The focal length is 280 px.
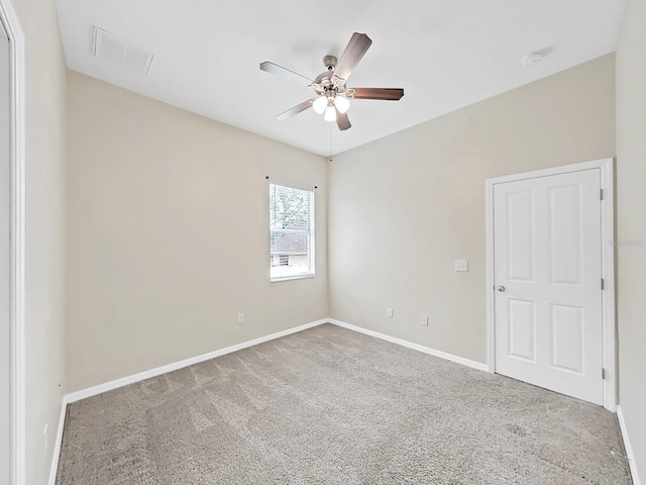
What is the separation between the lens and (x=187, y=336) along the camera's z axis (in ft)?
10.1

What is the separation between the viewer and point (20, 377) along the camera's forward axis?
101cm

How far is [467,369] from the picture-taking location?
296 cm

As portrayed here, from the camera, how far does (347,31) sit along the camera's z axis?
1.95 metres

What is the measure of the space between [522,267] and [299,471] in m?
2.57

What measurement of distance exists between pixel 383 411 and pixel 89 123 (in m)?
3.56

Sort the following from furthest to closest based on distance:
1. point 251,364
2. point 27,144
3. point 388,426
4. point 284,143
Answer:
point 284,143
point 251,364
point 388,426
point 27,144

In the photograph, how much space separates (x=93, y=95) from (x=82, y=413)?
2.71 metres

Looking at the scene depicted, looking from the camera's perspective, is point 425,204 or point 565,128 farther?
point 425,204

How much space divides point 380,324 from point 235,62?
3.50 meters

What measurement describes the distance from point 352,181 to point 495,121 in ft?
6.51

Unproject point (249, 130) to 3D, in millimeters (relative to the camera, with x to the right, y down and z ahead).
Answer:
(-963, -1468, 3623)

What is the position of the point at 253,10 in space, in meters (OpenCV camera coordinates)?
(-0.45, -1.50, 1.79)

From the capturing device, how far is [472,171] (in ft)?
9.84

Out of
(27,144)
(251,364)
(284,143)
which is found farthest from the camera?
(284,143)

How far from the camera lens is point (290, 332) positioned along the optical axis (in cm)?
408

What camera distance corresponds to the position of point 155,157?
286 cm

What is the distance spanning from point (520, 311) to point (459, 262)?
2.39ft

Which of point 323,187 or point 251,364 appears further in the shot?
point 323,187

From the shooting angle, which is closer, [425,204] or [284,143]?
[425,204]

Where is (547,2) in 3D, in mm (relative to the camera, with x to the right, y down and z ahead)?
(1410, -1505, 1729)

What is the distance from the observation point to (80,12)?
1808 millimetres

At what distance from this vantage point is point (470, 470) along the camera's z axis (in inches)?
65.3
